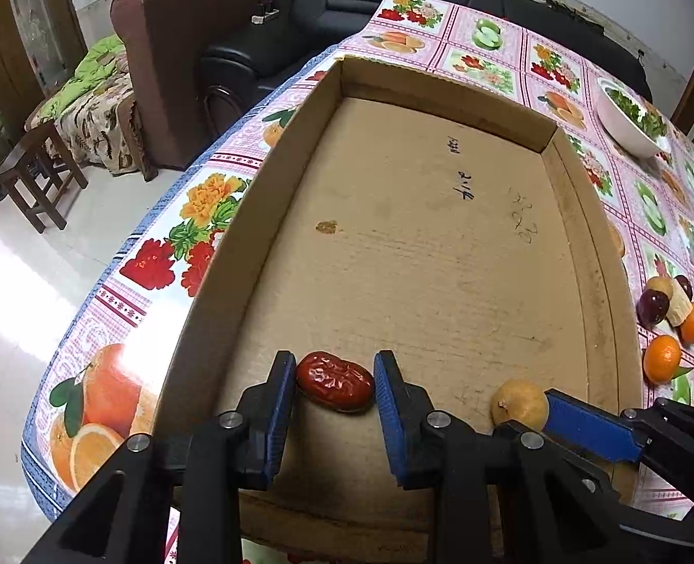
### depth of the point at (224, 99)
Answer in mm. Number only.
1051

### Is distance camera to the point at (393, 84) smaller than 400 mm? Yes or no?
Yes

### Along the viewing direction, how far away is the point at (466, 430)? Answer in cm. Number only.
7.3

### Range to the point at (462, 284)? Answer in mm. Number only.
157

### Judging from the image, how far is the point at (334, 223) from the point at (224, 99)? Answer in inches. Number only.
48.4

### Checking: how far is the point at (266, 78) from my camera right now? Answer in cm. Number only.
97.8

